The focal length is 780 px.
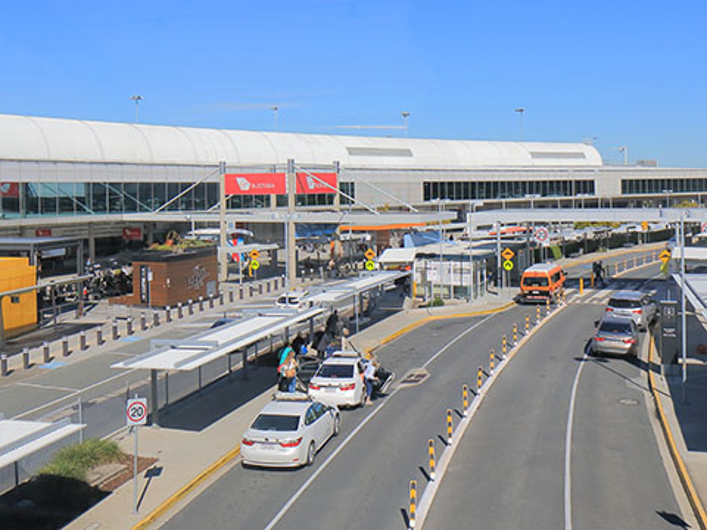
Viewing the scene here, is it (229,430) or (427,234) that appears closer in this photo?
(229,430)

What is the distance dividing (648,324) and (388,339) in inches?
486

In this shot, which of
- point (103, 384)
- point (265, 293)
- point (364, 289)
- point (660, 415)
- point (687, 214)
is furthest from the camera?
point (265, 293)

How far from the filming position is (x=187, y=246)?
51.0 metres

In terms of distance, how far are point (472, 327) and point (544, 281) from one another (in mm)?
8327

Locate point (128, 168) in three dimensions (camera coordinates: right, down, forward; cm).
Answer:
(-1762, -757, 6092)

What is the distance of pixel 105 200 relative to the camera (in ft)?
194

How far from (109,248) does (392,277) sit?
3743cm

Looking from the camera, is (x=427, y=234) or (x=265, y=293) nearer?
(x=265, y=293)

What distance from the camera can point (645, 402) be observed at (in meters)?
23.1

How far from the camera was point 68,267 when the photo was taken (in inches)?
2378

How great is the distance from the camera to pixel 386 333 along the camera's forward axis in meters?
35.5

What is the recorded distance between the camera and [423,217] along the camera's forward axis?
165 ft

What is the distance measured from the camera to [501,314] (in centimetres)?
4131

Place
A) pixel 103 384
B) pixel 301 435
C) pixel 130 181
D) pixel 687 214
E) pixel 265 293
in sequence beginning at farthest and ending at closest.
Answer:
pixel 130 181, pixel 265 293, pixel 687 214, pixel 103 384, pixel 301 435

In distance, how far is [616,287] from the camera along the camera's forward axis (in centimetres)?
5222

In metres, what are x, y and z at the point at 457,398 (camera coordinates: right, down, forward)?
(3.09, 3.97, 23.43)

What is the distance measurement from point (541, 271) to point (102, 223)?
33.8m

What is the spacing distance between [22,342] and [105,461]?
57.8ft

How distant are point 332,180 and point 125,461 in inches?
1869

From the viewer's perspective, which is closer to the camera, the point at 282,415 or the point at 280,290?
the point at 282,415

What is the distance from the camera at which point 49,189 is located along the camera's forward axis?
54.4m

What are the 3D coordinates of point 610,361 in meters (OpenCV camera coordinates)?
(9.43, 3.54, 29.04)
